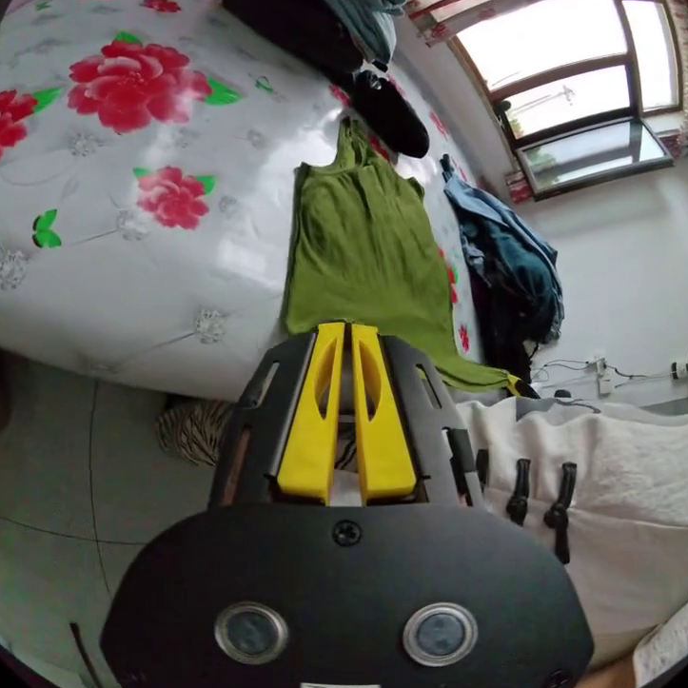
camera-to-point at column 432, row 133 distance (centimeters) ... 105.3
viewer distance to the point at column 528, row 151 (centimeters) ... 164.9
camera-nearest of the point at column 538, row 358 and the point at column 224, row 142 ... point at column 224, row 142
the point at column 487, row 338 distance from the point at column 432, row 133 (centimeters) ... 106.5
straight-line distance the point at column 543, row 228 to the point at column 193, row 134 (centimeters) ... 256.1
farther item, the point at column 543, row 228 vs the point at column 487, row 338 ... point at column 543, row 228
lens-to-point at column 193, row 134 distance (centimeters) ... 22.8
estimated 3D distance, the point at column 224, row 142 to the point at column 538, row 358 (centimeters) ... 222.3
